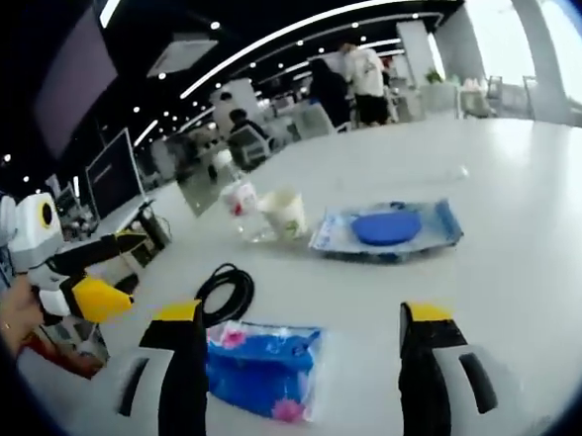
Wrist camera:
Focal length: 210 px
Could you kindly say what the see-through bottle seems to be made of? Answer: Clear plastic
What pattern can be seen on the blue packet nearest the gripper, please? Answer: Pink flowers
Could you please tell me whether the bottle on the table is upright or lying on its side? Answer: Upright
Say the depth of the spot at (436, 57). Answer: 296.6cm
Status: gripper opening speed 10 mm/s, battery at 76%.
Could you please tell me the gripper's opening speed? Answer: The gripper's opening speed is 10 mm/s.
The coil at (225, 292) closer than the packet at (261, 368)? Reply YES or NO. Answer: NO
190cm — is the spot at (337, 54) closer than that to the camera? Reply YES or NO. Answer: NO
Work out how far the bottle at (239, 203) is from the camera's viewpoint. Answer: 34.3cm
